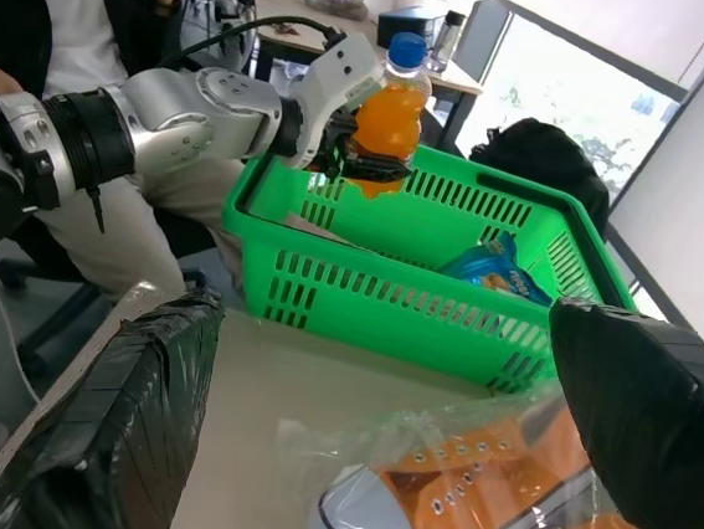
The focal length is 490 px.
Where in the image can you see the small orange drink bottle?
[388, 116]

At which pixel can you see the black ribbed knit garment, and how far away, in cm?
black ribbed knit garment not visible

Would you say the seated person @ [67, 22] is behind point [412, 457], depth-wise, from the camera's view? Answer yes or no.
yes

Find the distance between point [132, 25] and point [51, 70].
16.4 cm

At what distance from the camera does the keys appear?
not in view

